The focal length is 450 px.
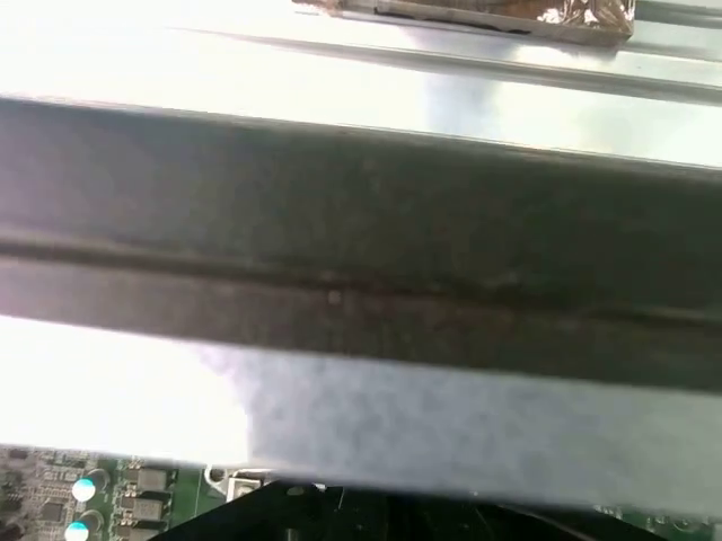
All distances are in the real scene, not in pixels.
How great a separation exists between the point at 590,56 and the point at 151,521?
0.27 meters

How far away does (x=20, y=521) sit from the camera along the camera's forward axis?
163 mm

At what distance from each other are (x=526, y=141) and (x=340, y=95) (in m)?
0.09

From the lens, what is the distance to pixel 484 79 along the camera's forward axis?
21.0 centimetres

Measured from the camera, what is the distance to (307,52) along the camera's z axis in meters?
0.21

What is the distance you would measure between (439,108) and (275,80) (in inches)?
3.04

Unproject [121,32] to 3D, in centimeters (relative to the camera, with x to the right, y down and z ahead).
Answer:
(-11.0, -11.4, 20.6)

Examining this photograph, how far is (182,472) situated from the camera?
0.17 metres

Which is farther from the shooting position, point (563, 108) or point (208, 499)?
point (563, 108)

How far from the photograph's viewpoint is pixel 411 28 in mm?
210

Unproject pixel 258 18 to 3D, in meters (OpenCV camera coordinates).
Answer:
(-0.047, -0.121, 0.208)

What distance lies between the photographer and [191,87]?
0.21m

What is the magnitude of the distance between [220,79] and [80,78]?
6.4cm

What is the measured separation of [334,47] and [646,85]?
14.9cm

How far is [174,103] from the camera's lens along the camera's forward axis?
0.672 ft

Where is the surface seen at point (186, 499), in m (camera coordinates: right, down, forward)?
(-0.064, 0.083, 0.165)

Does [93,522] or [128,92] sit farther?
[128,92]

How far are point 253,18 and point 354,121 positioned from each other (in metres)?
0.07

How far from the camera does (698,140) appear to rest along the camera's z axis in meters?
0.21

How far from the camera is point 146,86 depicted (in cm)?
20.5

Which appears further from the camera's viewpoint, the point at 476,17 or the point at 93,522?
the point at 476,17
